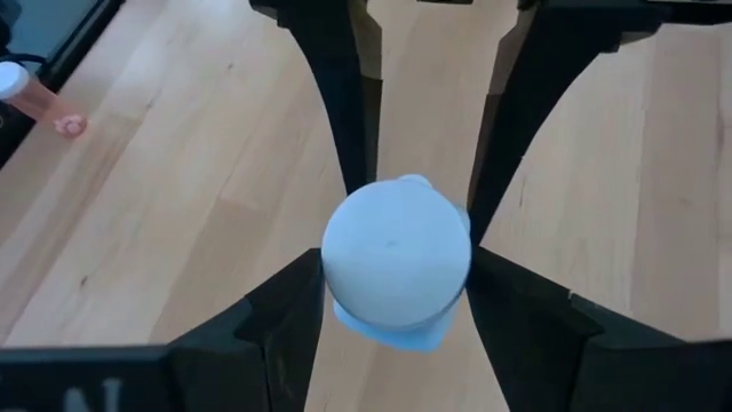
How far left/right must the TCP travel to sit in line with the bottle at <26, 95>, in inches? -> Left 10 in.
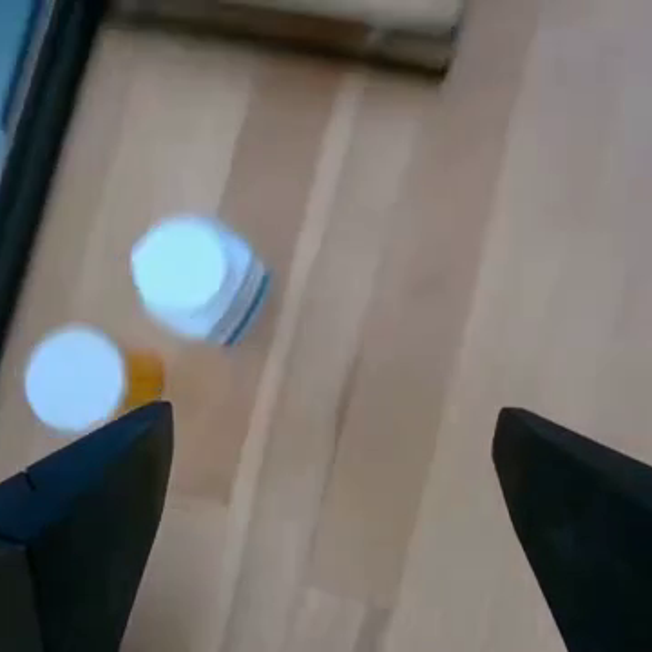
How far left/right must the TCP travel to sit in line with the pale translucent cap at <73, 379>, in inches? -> Left 4 in.
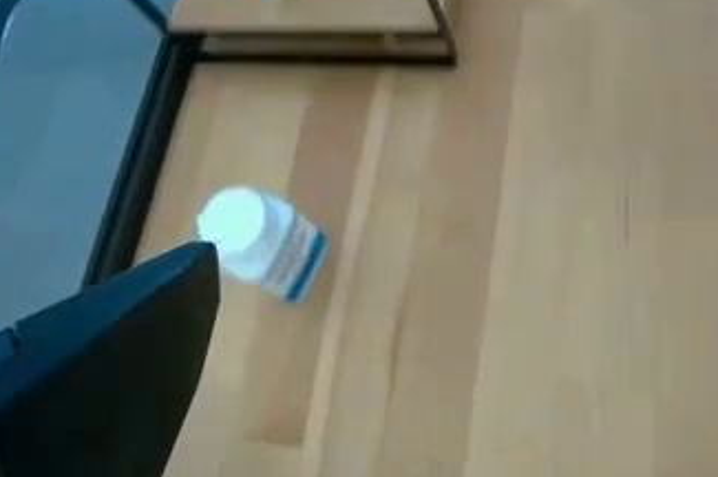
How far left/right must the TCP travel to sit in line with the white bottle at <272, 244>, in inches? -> Left 3 in.
